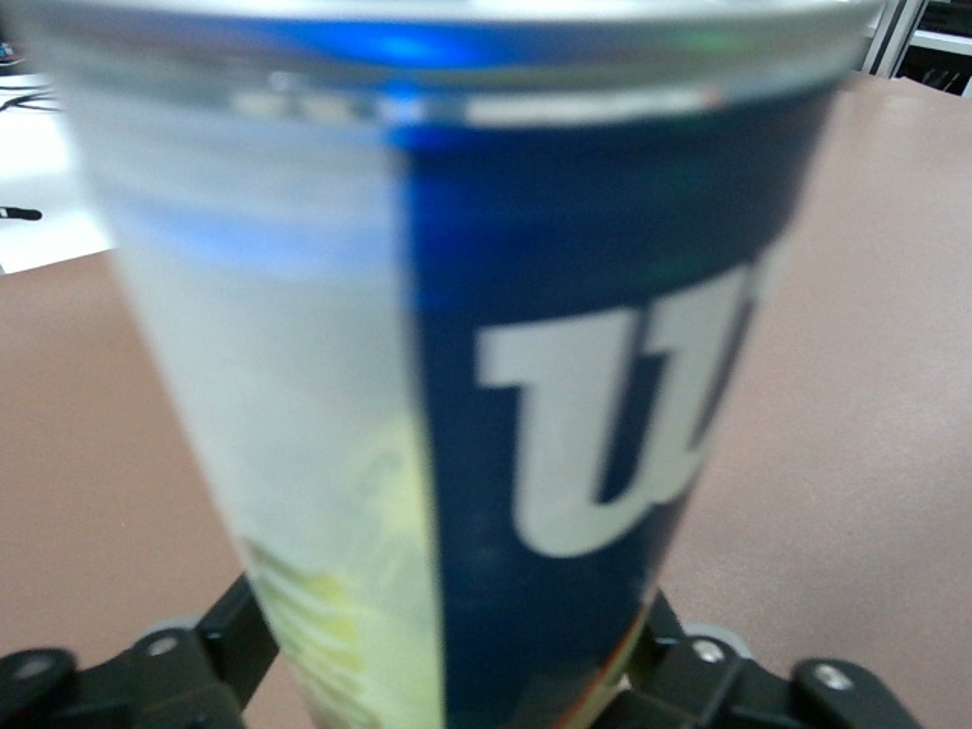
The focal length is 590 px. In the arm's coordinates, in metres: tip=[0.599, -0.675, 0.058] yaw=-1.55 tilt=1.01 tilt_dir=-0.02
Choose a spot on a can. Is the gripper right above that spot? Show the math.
Can: pixel (457, 380)
Going straight down, the gripper lands at: (453, 593)
Gap right in the picture ~ 0.001 m
Gap up in the picture ~ -0.016 m (as if seen from straight overhead; perspective puts the point's pixel above the landing spot)
Picture right, in the arm's axes = (cos(yaw), sin(yaw)) = (cos(-1.55), sin(-1.55)) = (0.021, -1.000)
Picture up, in the arm's axes = (-sin(yaw), cos(yaw)) = (1.000, 0.021)
Move = gap right * picture right + gap up * picture up = 0.001 * (0.021, -1.000) + (-0.016) * (1.000, 0.021) = (-0.016, -0.001) m
New position = tip + move = (0.599, -0.675) + (-0.016, -0.001) = (0.583, -0.676) m
Distance to move = sqrt((-0.016)**2 + (-0.001)**2) = 0.016 m
Lined up (within 0.02 m)? 0.016 < 0.02, so yes
